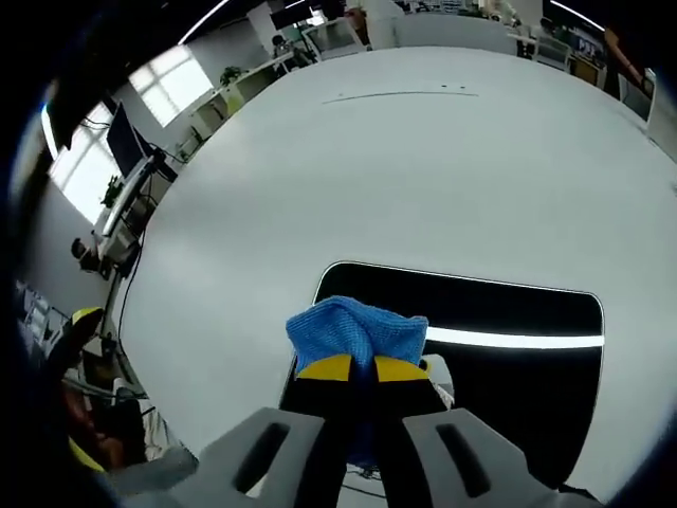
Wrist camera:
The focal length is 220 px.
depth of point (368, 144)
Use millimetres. I'd estimate 233 mm.
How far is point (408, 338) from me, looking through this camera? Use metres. It's about 0.102 m away.
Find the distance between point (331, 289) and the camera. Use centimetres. Somewhere near 15.6 cm.
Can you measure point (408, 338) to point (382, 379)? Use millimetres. It's about 28 mm.
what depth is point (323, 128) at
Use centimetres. It's 28.3 cm away.
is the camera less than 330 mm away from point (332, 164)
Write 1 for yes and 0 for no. 1
